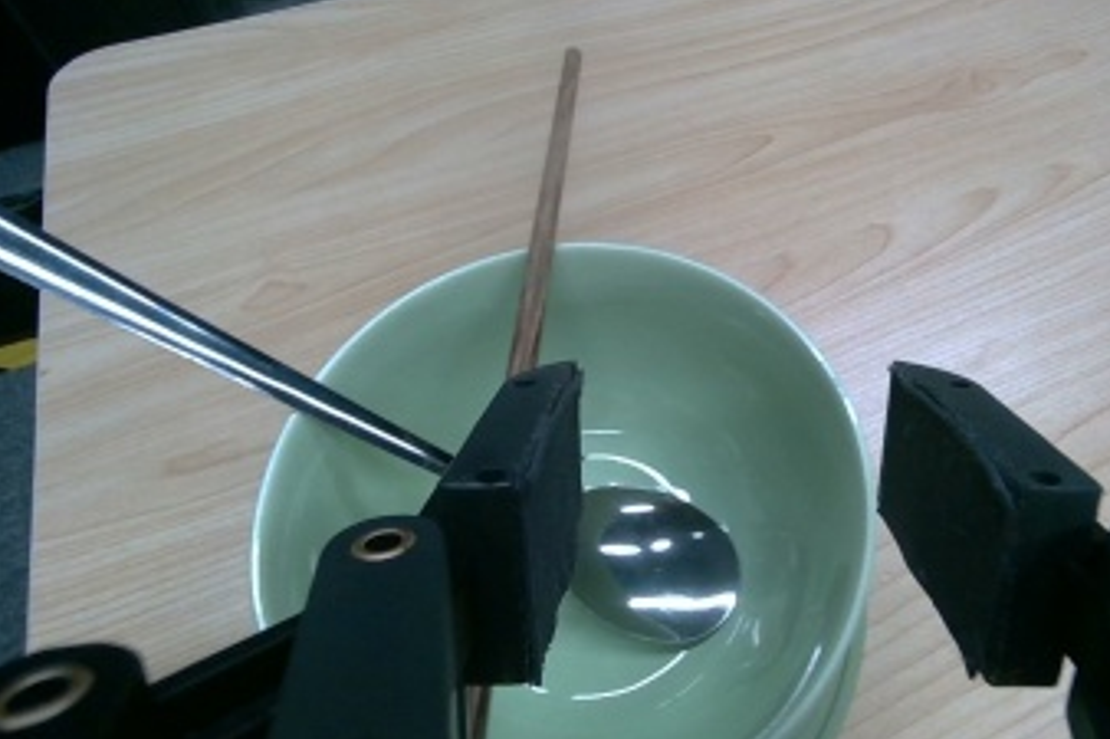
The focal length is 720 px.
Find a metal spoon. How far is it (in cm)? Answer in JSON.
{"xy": [655, 579], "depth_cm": 16.9}
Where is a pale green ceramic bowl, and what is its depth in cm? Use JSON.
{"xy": [717, 418], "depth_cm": 18.7}
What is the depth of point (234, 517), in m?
0.209
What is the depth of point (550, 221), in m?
0.168
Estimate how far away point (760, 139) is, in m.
0.295
